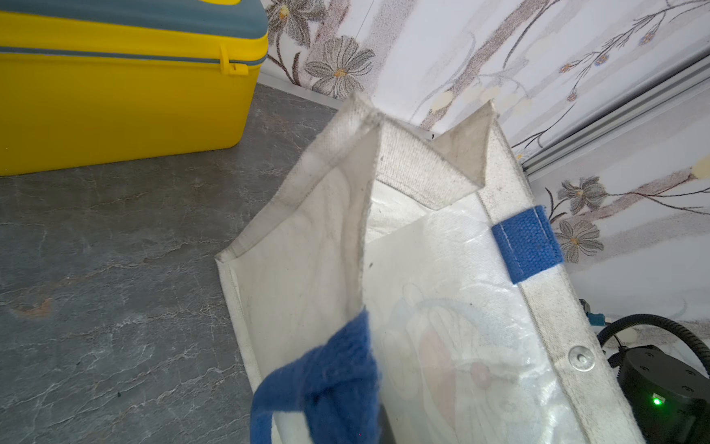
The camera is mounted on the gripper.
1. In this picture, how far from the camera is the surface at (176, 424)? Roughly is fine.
22 centimetres
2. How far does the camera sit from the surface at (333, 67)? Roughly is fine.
39 centimetres
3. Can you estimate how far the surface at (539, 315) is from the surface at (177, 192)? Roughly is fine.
31 centimetres
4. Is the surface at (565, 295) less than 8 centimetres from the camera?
no
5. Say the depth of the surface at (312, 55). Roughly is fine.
37 centimetres
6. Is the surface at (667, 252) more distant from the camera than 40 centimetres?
yes
